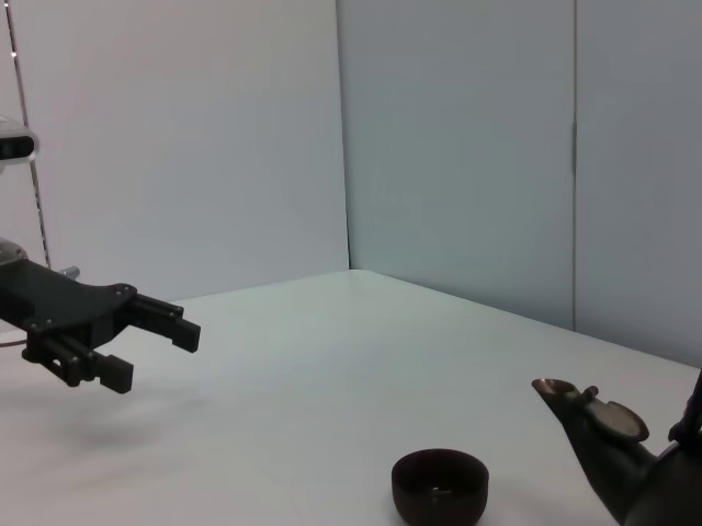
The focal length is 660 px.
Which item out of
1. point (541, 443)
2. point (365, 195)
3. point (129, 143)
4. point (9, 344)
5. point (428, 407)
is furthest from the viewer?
point (365, 195)

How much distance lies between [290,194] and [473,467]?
60.5cm

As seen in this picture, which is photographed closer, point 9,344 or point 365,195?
point 9,344

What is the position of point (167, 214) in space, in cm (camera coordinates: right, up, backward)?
(-23.5, 6.2, -81.9)

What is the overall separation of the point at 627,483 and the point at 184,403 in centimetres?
36.0

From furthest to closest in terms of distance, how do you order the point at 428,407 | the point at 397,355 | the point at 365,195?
1. the point at 365,195
2. the point at 397,355
3. the point at 428,407

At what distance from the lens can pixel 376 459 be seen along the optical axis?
42.2 centimetres

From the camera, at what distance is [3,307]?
1.428 ft

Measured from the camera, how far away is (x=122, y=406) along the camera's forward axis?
52.7 centimetres

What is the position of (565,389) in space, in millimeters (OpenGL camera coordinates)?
(87, -53, -281)

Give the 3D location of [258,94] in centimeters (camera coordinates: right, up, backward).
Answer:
(-12.8, 21.8, -85.5)

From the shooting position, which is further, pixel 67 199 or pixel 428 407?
pixel 67 199

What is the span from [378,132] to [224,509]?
0.595m

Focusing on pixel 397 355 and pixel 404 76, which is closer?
pixel 397 355

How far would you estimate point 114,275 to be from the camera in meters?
0.799

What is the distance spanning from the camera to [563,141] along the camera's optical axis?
63.6cm

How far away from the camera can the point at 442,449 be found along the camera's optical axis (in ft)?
1.210

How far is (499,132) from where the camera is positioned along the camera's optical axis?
0.700m

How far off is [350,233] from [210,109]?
10.65 inches

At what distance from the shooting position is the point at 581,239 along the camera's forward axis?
637 mm

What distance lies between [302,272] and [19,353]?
1.239 feet

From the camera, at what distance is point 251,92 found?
0.850 m

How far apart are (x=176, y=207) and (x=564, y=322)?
1.563ft
